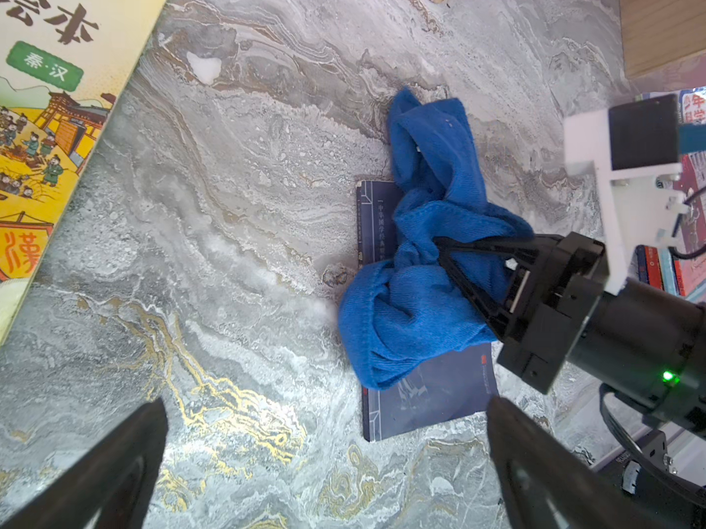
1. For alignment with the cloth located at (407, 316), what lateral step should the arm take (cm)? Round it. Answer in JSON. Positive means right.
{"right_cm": 5}
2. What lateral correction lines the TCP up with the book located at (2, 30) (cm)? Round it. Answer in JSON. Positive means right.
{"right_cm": -17}
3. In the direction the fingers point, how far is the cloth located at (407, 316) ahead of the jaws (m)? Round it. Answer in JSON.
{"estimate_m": 0.11}
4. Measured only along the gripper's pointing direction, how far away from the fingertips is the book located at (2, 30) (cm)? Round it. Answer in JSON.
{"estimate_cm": 13}
